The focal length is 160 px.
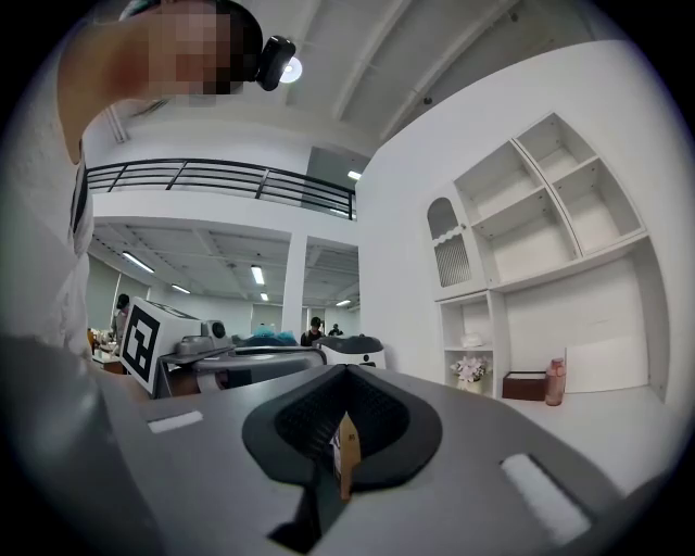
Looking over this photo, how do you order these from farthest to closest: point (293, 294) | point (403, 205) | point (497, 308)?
point (293, 294) → point (403, 205) → point (497, 308)

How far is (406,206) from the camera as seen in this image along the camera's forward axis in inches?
59.14

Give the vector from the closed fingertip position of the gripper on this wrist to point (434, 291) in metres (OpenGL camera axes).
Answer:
(0.486, -0.016, -0.748)

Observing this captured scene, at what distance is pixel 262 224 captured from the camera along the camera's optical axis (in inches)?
76.62

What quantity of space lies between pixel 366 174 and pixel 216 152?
293.5 cm

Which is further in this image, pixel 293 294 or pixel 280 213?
pixel 280 213

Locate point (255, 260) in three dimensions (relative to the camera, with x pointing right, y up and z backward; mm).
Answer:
(-1921, 394, -3099)

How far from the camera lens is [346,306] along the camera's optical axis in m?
5.745

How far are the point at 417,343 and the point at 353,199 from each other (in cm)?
270.1

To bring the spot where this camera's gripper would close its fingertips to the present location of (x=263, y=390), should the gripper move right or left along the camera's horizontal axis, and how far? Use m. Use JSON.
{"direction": "left", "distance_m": 0.035}

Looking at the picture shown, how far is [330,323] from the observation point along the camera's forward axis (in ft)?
18.393

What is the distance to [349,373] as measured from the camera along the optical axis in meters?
0.102

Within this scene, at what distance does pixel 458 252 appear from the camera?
2.430 ft

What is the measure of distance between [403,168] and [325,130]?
9.136ft

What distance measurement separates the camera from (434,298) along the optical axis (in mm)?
845

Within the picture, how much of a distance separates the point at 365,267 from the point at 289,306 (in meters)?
1.087

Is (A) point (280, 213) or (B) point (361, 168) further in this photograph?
(B) point (361, 168)

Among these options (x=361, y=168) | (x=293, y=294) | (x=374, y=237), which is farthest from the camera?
(x=361, y=168)

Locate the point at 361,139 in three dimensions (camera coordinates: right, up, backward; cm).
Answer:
(28.8, 336.9, -324.3)

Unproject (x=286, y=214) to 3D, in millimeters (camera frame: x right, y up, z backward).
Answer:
(-876, 902, -2113)

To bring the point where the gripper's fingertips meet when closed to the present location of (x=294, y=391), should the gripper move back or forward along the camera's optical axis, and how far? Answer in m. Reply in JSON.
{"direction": "back", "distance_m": 0.037}

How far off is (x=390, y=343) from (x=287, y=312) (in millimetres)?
1158

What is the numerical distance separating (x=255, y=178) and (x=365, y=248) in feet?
7.182

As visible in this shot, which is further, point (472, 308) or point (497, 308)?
point (472, 308)

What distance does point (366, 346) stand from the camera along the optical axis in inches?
49.14

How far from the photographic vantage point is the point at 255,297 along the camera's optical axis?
5.052 metres

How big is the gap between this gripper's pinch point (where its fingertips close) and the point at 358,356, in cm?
118.7
